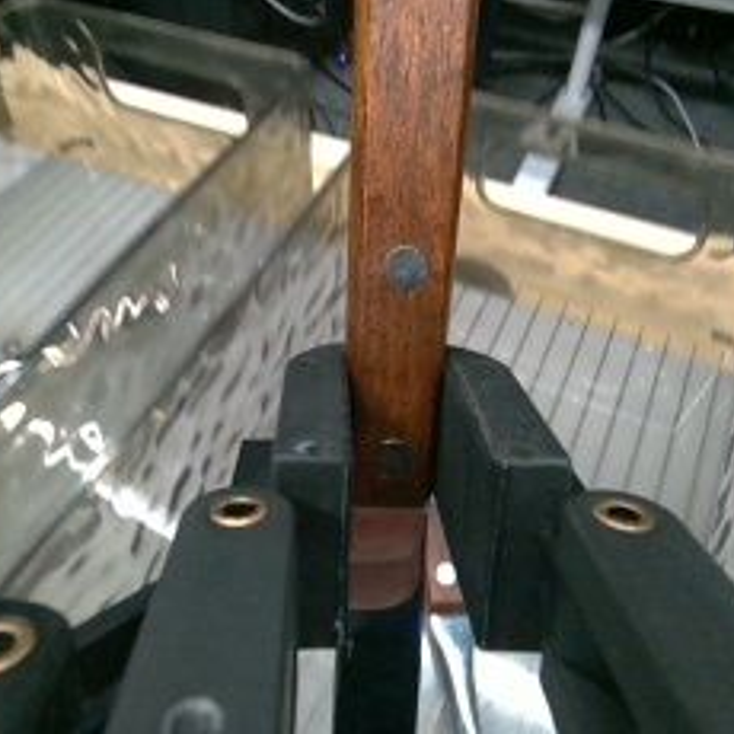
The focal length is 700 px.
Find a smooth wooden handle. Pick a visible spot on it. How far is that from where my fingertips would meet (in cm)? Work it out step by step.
Where the fingertips would meet: pixel (376, 391), depth: about 11.2 cm
Smooth wooden handle: pixel (413, 1), depth: about 7.4 cm
Ahead = object depth - fingertip depth = 7.4 - 11.2 = -3.8 cm
Right of the fingertips: about 0.1 cm
Down from the fingertips: about -4.4 cm
Distance = sqrt(ahead^2 + right^2 + down^2) = sqrt((-3.8)^2 + 0.1^2 + (-4.4)^2) = 5.8 cm
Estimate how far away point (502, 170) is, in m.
0.276
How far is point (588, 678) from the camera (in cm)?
6.3
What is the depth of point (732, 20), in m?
1.571
